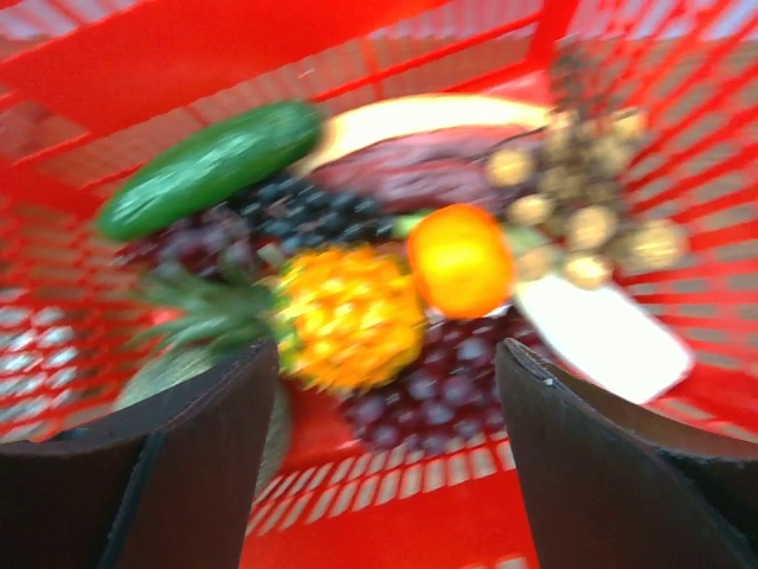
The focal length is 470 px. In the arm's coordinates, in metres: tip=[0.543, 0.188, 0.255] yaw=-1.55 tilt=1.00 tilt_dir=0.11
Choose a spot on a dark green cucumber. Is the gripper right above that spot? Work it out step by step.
Dark green cucumber: pixel (235, 153)
Spot straight below the gripper: (421, 346)
Offset right in the picture ≈ -0.116 m
Offset up in the picture ≈ 0.123 m
Picture right, in the arm's axes = (cos(yaw), sin(yaw)) = (cos(-1.55), sin(-1.55)) = (0.021, -1.000)
Picture up, in the arm's axes = (-sin(yaw), cos(yaw)) = (1.000, 0.021)
Move = offset right × picture right + offset up × picture up = -0.116 × (0.021, -1.000) + 0.123 × (1.000, 0.021) = (0.121, 0.119) m
Target = tip + move = (0.543, 0.188) + (0.121, 0.119) = (0.664, 0.307) m
Distance to move = √(0.121² + 0.119²) = 0.170 m
Lined up (within 0.02 m)? 0.170 ≥ 0.02, so no
